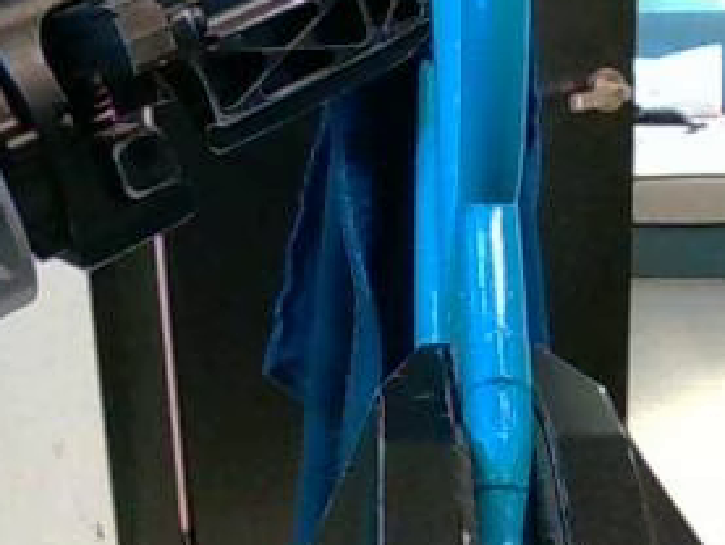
For the point at (516, 499) versus the point at (134, 30), closer to the camera is the point at (516, 499).
The depth offset of the point at (11, 271) relative to the point at (414, 428) is 0.109 meters.
Along the camera's viewing axis, the point at (244, 58) is 0.199 meters out.
